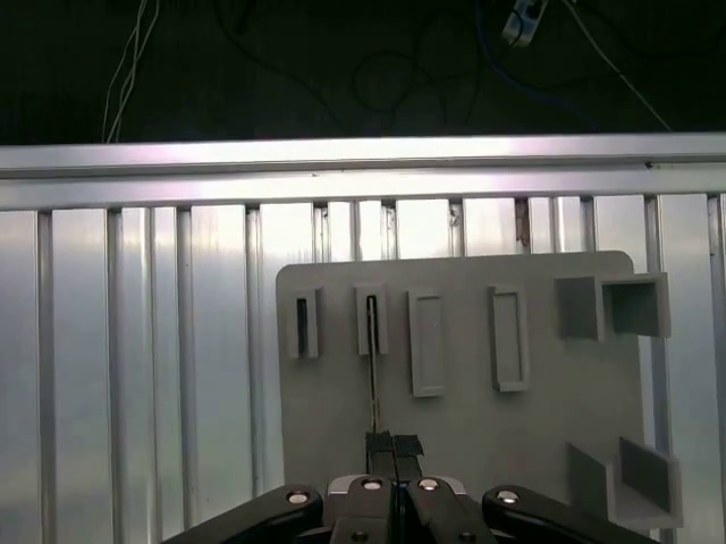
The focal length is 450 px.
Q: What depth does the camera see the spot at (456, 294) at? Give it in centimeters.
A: 26 cm
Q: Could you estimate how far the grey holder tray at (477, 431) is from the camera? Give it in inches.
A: 10 in
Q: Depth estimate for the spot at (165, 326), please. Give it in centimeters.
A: 26 cm
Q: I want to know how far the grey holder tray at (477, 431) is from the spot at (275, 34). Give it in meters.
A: 1.12 m
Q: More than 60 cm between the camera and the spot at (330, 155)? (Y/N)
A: N
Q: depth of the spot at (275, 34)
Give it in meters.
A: 1.10 m
